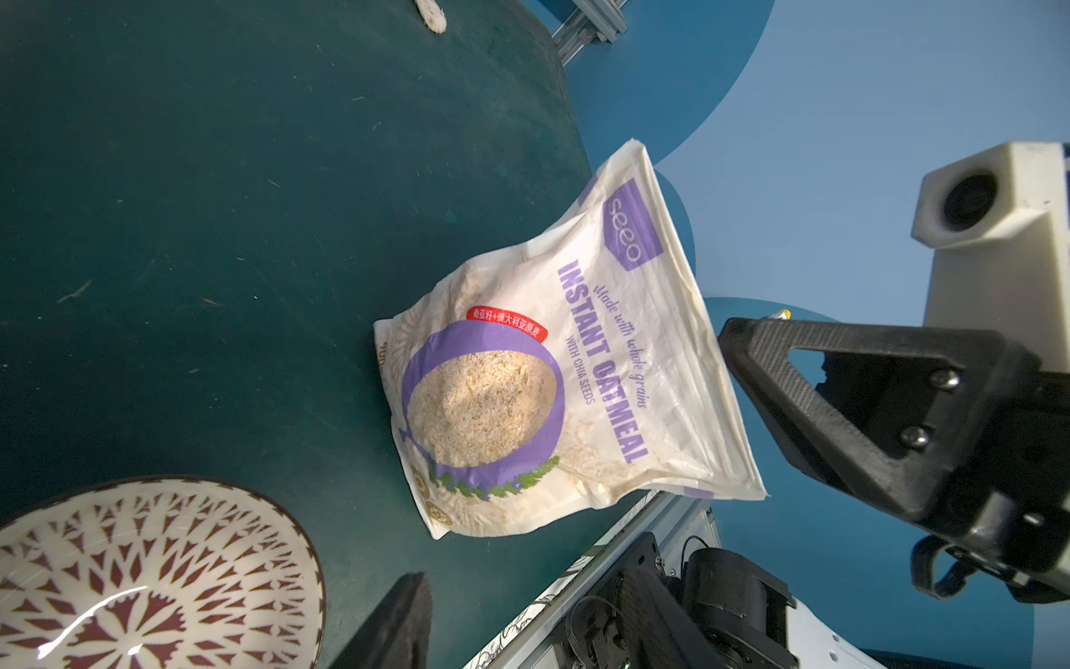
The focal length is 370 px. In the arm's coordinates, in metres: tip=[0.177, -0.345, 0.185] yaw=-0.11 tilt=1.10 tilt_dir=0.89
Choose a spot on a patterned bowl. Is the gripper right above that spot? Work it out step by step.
Patterned bowl: pixel (154, 572)
Going straight down, the gripper lands at: (299, 544)
Offset right in the image ≈ -0.059 m
Offset up in the image ≈ -0.006 m
Image right, in the arm's axes = (cos(yaw), sin(yaw)) = (cos(-0.11), sin(-0.11)) = (0.994, -0.110)
Image up, in the arm's axes = (-sin(yaw), cos(yaw)) = (0.110, 0.994)
Move = offset right × image right + offset up × image up = -0.059 × (0.994, -0.110) + (-0.006) × (0.110, 0.994) = (-0.059, 0.001) m
Target = tip + move = (0.177, -0.345) + (-0.059, 0.001) = (0.118, -0.344) m
Distance to move = √((-0.059)² + 0.001²) = 0.059 m
Lined up (within 0.02 m)? 0.059 ≥ 0.02, so no
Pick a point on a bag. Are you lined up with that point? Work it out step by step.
Bag: pixel (559, 386)
Going straight down, the gripper lands at: (299, 544)
Offset right in the image ≈ 0.060 m
Offset up in the image ≈ 0.067 m
Image right, in the arm's axes = (cos(yaw), sin(yaw)) = (cos(-0.11), sin(-0.11)) = (0.994, -0.110)
Image up, in the arm's axes = (-sin(yaw), cos(yaw)) = (0.110, 0.994)
Move = offset right × image right + offset up × image up = 0.060 × (0.994, -0.110) + 0.067 × (0.110, 0.994) = (0.067, 0.060) m
Target = tip + move = (0.177, -0.345) + (0.067, 0.060) = (0.244, -0.285) m
Distance to move = √(0.067² + 0.060²) = 0.090 m
Lined up (within 0.02 m)? 0.090 ≥ 0.02, so no
